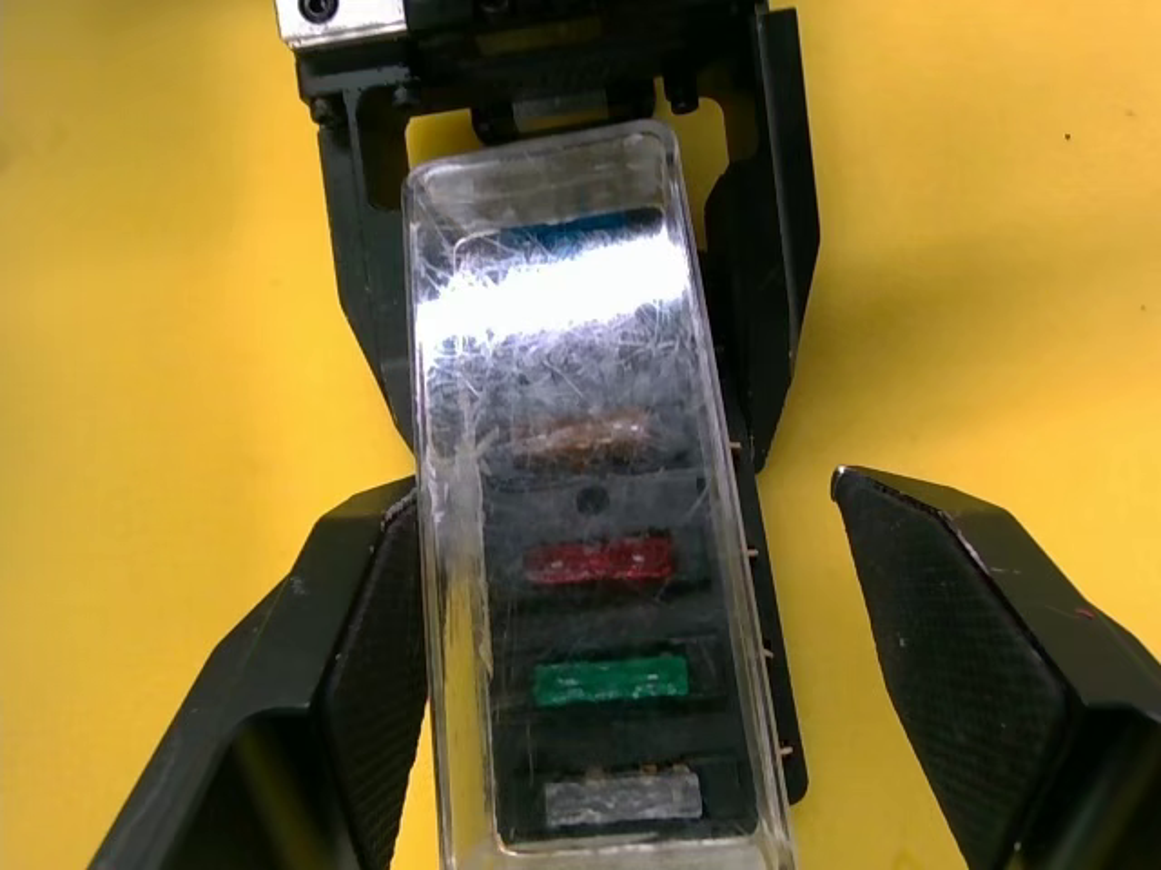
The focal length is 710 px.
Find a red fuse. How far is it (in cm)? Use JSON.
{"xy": [639, 560], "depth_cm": 8.5}
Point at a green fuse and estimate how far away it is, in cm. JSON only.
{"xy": [663, 675], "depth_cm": 8.4}
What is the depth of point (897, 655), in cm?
8.7
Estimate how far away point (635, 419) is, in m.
0.091
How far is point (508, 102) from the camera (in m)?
0.131
